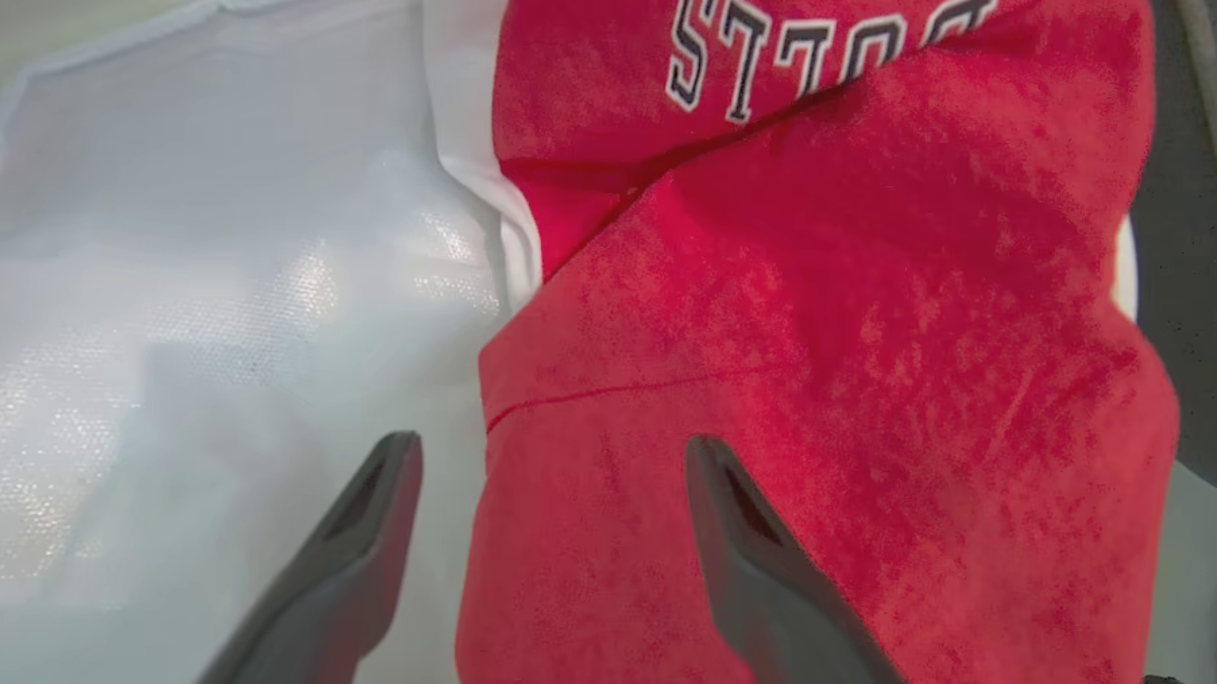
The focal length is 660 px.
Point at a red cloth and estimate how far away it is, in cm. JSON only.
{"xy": [818, 428], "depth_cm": 15.2}
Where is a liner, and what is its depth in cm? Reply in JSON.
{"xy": [74, 358], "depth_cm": 15.9}
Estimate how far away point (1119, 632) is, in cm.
13.7
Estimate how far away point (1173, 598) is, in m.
0.450
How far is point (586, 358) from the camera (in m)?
0.163
